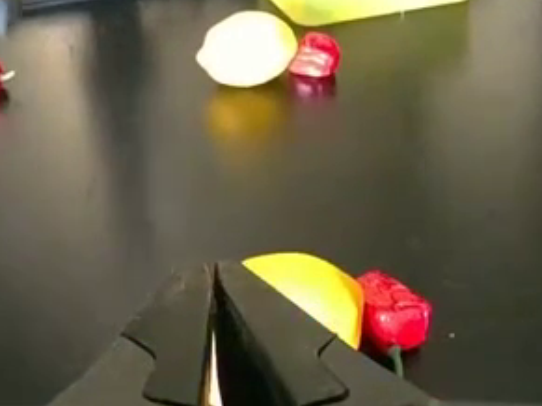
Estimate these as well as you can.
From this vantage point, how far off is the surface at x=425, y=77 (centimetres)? 46.4 cm
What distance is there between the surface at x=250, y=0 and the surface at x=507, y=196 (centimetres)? 31.7 cm
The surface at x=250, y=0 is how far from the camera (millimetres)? 570 mm
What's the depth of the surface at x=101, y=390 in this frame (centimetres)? 5.9 cm
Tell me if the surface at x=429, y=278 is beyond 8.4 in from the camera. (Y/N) Y
